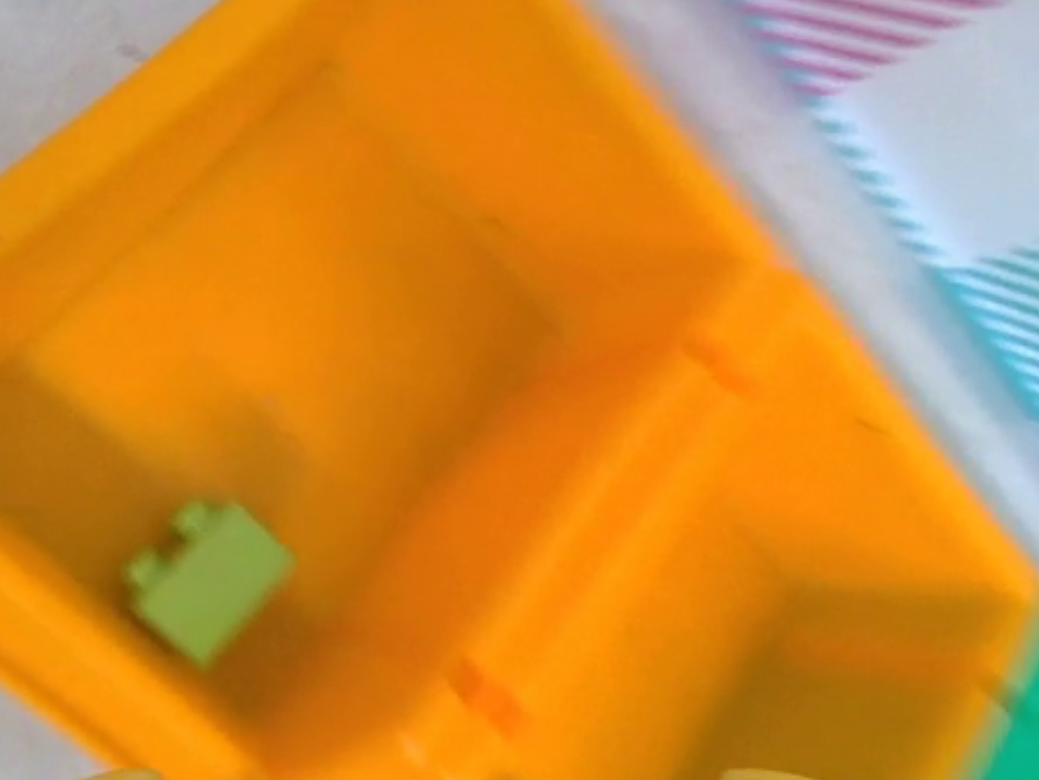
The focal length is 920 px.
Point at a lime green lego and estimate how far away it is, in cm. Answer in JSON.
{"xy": [197, 592], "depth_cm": 19.5}
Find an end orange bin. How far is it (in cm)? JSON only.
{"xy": [384, 276], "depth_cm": 25.0}
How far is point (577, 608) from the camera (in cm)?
18.1
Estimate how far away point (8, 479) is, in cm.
21.0
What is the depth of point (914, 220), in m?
0.356
